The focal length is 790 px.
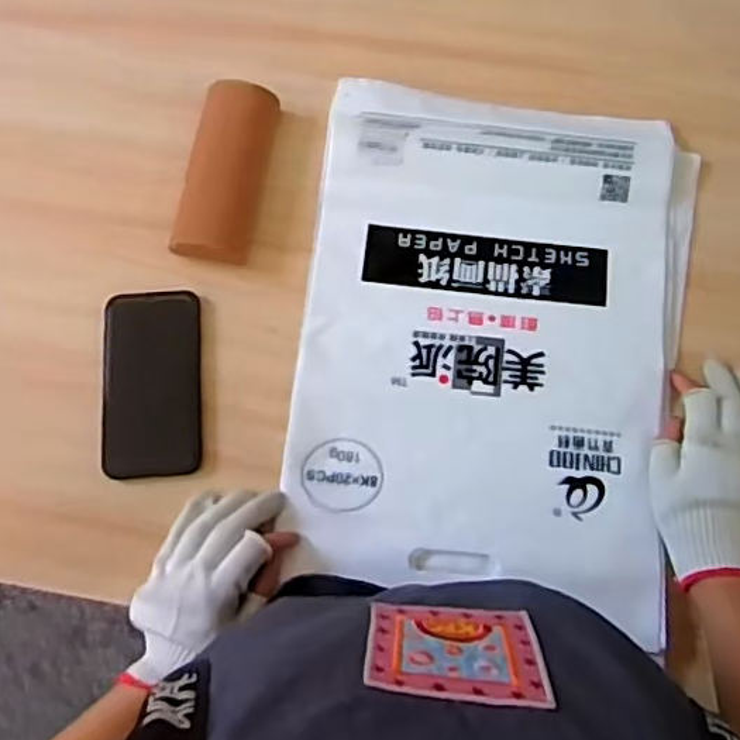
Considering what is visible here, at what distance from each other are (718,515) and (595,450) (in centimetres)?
10.2

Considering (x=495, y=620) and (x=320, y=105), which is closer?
(x=495, y=620)

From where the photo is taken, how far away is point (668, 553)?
589 millimetres

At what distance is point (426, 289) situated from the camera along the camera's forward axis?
65.8 cm

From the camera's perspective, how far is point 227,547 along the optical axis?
58.7cm

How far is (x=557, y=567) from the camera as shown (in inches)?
23.74

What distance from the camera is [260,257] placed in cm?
66.9

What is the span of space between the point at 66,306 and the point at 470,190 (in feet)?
1.169

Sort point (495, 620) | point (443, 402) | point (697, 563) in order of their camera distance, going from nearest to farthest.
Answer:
point (495, 620), point (697, 563), point (443, 402)

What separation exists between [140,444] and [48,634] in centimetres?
91.2

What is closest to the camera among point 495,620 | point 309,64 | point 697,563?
point 495,620

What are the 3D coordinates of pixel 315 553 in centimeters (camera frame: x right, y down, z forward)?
(-4.1, 13.8, 60.8)

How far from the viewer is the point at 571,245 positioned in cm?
66.4

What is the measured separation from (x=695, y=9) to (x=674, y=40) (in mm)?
43

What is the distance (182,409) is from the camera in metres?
0.640

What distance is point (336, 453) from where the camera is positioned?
631 millimetres

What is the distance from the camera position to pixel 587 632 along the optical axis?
38.8cm

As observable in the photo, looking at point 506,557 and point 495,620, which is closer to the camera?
point 495,620

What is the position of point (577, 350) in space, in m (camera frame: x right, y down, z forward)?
(0.170, -0.017, 0.640)

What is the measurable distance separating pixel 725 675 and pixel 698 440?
0.536 ft

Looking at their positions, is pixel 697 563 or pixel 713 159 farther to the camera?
pixel 713 159

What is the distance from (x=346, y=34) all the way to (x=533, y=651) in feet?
1.836

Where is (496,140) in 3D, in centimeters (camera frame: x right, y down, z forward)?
(11.0, -19.9, 67.2)
